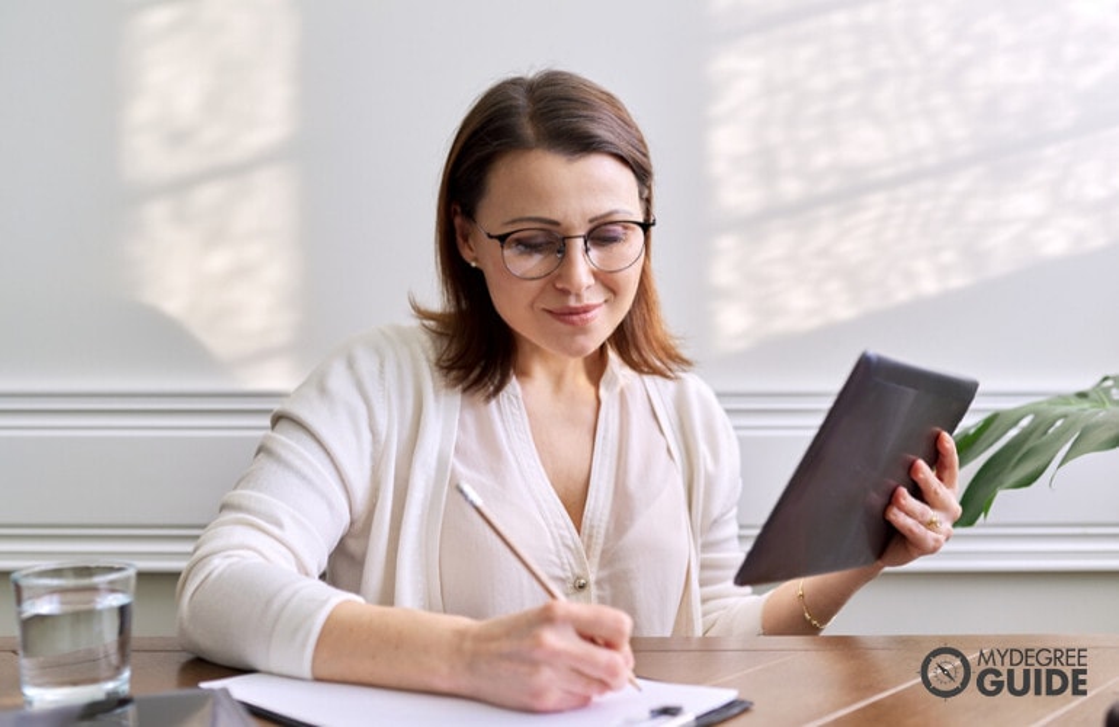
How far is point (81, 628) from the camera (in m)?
0.94
